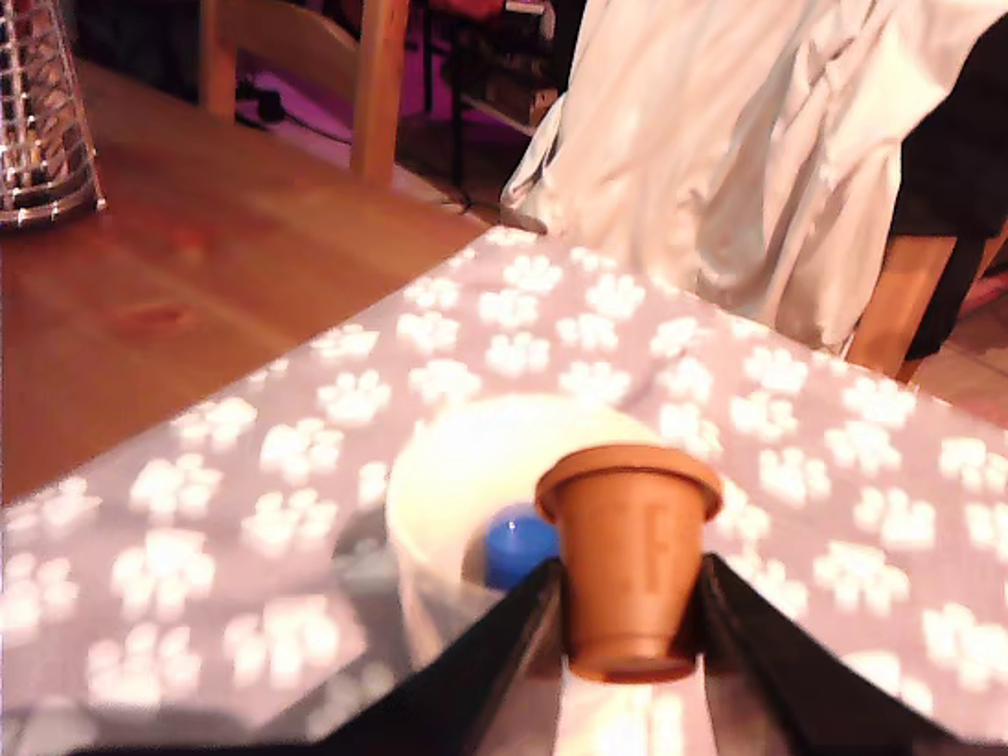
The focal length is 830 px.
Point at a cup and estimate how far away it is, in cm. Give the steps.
Position in the image: (631, 506)
Edges: (629, 446), (629, 681)
Size in the image = 681 − 446 = 235 px
Real size ≈ 3.5 cm
Distance from the camera = focal length × real size / size in the image = 830 × 3.5 / 235 = 12.4 cm
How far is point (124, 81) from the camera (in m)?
0.690
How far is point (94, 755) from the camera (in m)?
0.055
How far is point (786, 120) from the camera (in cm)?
53.1
